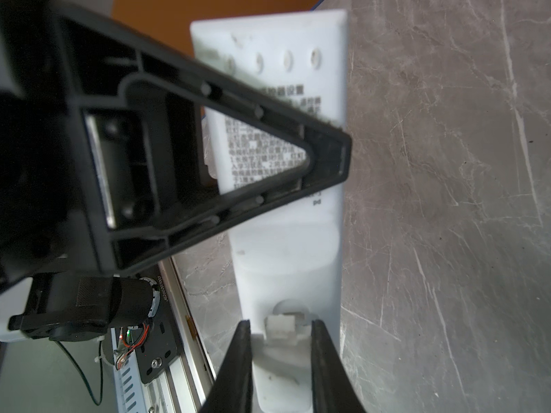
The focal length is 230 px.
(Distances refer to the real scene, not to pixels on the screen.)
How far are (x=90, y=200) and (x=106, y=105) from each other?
0.93 inches

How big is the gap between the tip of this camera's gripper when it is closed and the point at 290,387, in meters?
0.03

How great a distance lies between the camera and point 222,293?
0.34 metres

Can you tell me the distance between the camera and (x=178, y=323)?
0.35 metres

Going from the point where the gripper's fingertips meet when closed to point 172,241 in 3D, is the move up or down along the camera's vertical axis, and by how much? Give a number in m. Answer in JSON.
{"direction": "up", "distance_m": 0.037}

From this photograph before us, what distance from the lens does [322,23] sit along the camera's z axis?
65 millimetres

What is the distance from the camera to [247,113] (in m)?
0.07

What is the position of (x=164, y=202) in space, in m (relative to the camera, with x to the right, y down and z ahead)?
(-0.036, -0.001, 0.077)

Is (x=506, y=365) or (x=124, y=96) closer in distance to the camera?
(x=124, y=96)

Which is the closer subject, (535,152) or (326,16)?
(326,16)

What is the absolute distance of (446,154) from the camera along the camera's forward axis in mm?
270

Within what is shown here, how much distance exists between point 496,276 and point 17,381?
0.77 meters

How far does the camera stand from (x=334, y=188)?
84 millimetres

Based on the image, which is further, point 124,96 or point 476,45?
point 476,45

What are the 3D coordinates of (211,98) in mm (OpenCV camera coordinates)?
(-18, -29, 67)

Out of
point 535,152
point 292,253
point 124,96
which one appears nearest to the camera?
point 124,96

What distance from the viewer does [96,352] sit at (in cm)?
39.8

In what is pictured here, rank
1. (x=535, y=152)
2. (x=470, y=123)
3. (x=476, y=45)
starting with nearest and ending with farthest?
(x=535, y=152)
(x=470, y=123)
(x=476, y=45)

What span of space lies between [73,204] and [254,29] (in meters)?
0.07

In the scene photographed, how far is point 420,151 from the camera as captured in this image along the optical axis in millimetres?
284

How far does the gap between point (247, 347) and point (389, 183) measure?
0.887 ft

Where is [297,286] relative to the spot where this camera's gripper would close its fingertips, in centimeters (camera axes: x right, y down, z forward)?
(0.5, -1.6, 0.4)

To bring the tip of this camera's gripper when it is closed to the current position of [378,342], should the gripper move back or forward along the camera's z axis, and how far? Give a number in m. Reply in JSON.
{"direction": "forward", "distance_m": 0.144}

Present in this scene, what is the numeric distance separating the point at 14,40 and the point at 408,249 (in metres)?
0.30

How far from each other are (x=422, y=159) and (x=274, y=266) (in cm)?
27.2

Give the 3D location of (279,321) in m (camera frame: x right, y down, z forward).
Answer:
(0.002, 0.042, 0.093)

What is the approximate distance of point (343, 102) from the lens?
0.241 feet
